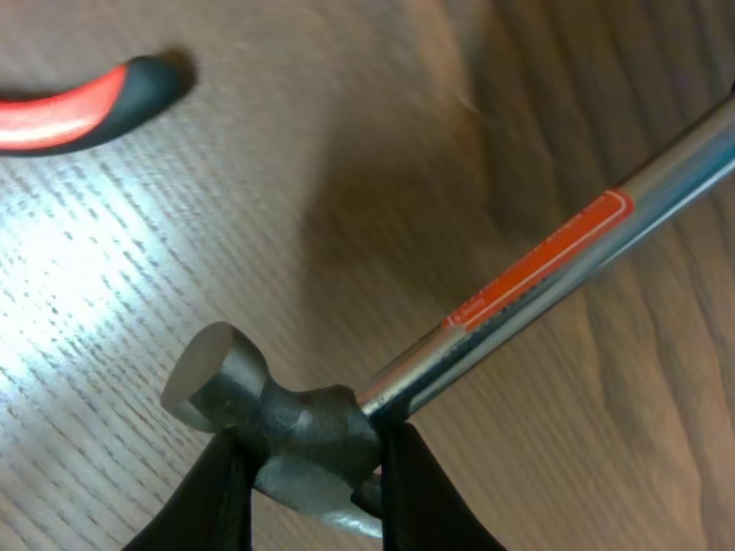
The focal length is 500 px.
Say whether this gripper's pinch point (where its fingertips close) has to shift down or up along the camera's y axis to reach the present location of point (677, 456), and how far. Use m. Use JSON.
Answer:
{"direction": "down", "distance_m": 0.027}

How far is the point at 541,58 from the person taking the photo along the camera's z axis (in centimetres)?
12.6

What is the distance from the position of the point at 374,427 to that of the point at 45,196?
3.78 inches

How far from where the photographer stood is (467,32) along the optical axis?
12.1cm

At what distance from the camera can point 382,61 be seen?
11.9cm

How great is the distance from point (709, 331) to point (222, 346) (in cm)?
15.0

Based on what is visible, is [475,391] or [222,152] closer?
[222,152]

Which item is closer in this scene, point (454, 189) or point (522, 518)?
point (454, 189)

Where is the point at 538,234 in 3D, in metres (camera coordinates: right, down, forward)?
(0.046, -0.011, 0.140)

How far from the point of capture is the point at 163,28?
0.356 feet

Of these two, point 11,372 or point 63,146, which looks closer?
point 63,146

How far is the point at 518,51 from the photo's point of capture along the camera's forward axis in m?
0.124

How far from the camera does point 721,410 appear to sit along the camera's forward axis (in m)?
0.170

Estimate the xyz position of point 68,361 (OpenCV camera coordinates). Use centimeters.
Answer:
(-8.1, 2.3, 12.8)

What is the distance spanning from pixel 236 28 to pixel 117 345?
0.282 ft

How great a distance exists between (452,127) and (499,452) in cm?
10.1

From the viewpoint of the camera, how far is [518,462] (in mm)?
163

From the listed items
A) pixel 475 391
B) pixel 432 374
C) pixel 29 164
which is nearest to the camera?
pixel 432 374

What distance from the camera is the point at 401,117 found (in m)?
0.124

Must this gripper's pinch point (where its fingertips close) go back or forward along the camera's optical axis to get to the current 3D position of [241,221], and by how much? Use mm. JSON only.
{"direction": "forward", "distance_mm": 30}

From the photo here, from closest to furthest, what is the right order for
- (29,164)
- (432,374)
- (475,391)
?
(432,374) < (29,164) < (475,391)

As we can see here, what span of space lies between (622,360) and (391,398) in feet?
0.337

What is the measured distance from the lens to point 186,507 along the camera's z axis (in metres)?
0.061

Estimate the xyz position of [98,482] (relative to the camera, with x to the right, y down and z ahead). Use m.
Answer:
(-0.080, 0.062, 0.140)

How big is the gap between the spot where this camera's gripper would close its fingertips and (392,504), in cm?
2.6

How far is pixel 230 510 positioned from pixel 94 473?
0.101m

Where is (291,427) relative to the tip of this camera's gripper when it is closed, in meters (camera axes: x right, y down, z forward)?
(-0.003, -0.008, -0.013)
